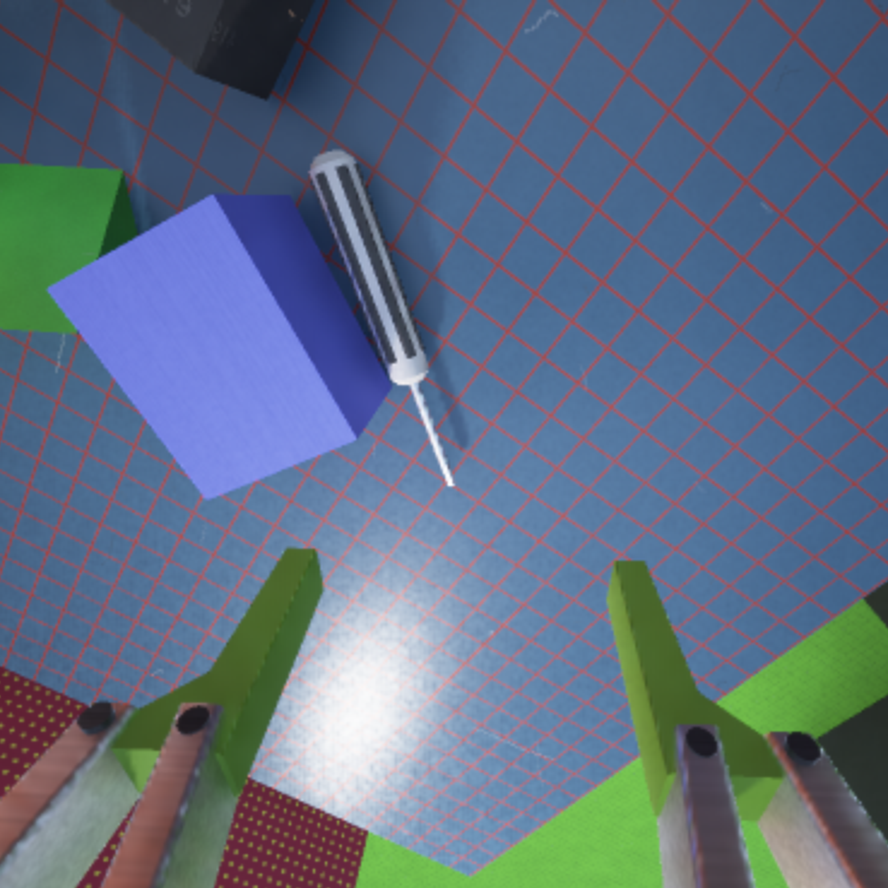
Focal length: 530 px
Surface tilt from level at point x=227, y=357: 0 degrees
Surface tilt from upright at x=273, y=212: 0 degrees
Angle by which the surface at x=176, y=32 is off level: 0 degrees
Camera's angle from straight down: 26 degrees
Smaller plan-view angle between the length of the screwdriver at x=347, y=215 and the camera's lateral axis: 71 degrees
